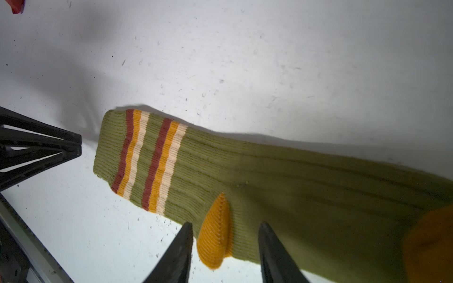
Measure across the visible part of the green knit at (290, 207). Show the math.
Physical span ≈ 28.4 cm
Edges: (93, 166), (406, 232)
Span in the image = √((406 − 93)² + (232 − 166)²) = 320 px
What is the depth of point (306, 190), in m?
0.115
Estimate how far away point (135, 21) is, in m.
0.188
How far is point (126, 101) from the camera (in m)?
0.188
